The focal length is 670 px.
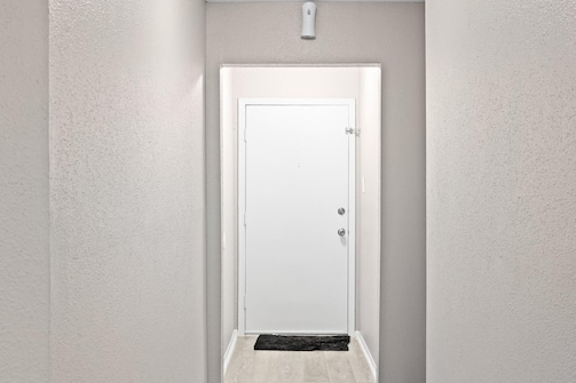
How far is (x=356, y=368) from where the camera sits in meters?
4.71

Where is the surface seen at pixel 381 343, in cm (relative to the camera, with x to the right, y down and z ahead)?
(55, 89, 391)

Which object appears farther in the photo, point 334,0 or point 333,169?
point 333,169

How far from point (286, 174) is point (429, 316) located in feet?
10.3

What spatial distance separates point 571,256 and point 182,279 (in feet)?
6.83

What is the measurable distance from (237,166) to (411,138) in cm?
210

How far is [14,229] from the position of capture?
1147 millimetres

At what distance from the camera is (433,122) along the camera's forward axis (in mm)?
2545

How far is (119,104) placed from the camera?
1.96 meters

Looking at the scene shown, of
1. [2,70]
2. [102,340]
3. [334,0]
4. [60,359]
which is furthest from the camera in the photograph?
[334,0]

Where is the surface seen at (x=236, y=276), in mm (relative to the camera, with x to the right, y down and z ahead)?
(-431, 709, 5611)

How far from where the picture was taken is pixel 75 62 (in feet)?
5.10

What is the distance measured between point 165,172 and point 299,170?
3.00 m

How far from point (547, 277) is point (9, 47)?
1115 millimetres

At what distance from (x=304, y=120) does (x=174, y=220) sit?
113 inches

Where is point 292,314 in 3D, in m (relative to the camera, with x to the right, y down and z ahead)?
(0.04, 1.04, 5.64)

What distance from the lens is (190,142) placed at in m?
3.31

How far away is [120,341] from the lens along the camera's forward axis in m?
1.97

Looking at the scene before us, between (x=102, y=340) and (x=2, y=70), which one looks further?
(x=102, y=340)

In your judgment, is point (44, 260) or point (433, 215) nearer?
point (44, 260)

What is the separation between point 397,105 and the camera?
384 centimetres

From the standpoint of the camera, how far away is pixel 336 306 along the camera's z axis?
18.4 feet

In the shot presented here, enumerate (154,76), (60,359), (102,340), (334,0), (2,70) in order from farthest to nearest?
(334,0) > (154,76) > (102,340) > (60,359) > (2,70)
